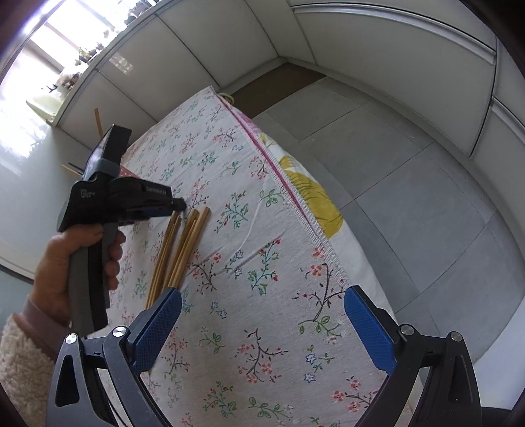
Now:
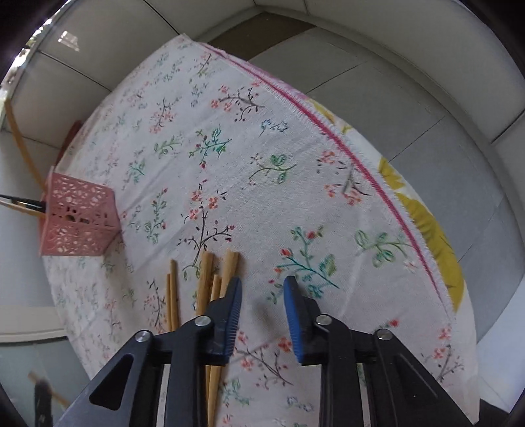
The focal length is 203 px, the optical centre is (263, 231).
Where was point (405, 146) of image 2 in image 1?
[386, 174]
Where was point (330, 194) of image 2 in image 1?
[251, 176]
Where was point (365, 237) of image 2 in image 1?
[263, 193]
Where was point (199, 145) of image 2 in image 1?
[203, 160]
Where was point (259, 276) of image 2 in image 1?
[213, 219]
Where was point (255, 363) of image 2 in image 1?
[200, 272]
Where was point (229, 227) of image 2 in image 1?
[206, 197]
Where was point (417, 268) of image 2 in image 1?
[290, 205]
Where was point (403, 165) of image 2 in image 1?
[383, 190]
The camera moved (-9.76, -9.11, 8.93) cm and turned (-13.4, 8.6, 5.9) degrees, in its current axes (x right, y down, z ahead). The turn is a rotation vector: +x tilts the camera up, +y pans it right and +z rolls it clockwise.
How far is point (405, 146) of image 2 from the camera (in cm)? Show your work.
In image 1: (386, 174)
Lens distortion: too large to triangulate
Estimated depth ≈ 36.9 cm
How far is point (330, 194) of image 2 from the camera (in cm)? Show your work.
In image 1: (251, 176)
Lens distortion: small
Without the rotation = (251, 176) rotated by (13.4, -8.6, -5.9) degrees = (208, 122)
Disparity in x = 208 - 330 = -122 px
Pixels from centre = 208 - 263 = -55 px
Depth = (focal length * move right - pixels from centre * move ahead) / disparity = (203 * (-9.76) - (-55) * 8.93) / (-122) = (-1981.28 - (-491.15)) / (-122) = -1490.13 / (-122) = 12.2 cm
